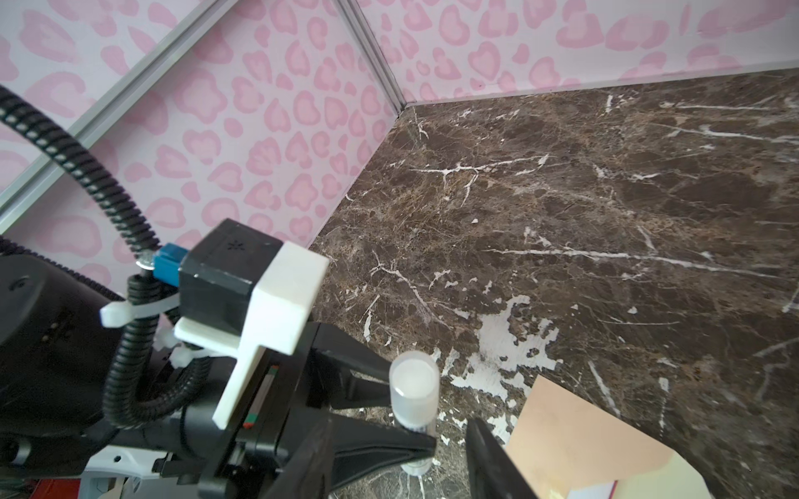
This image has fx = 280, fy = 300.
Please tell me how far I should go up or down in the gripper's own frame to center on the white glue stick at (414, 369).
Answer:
Down 2.9 cm.
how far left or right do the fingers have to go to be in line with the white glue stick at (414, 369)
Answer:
Right 1.0 cm.
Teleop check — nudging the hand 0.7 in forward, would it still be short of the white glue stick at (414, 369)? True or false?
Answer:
True.
